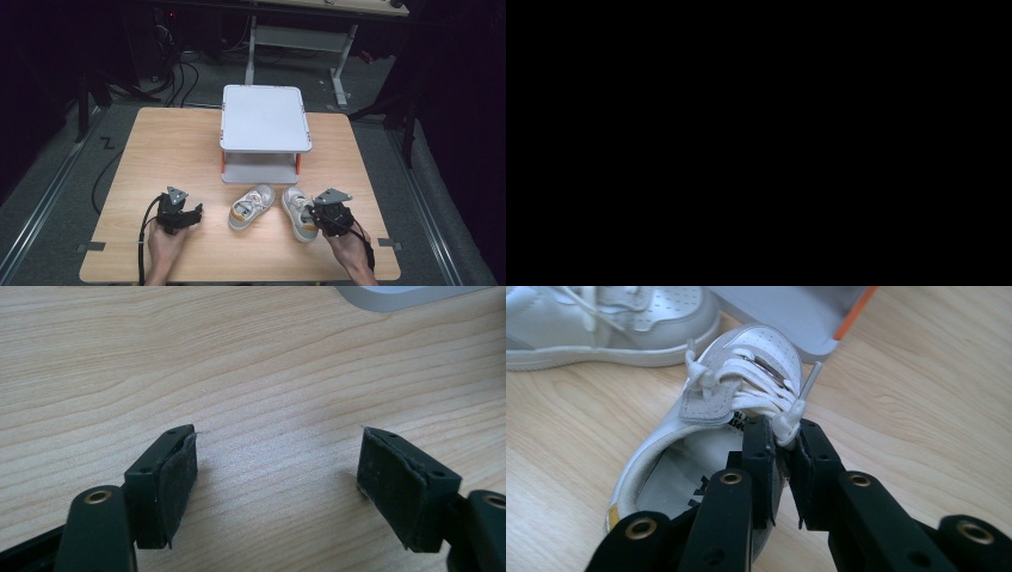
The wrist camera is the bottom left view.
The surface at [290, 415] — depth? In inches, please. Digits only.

4.8

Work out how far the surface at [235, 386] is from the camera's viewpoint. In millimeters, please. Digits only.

129

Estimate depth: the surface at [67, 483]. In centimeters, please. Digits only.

10.4

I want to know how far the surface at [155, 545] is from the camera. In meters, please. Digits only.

0.067

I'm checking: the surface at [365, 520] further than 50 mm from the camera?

Yes.

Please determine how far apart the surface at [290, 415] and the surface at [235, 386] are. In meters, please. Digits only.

0.031

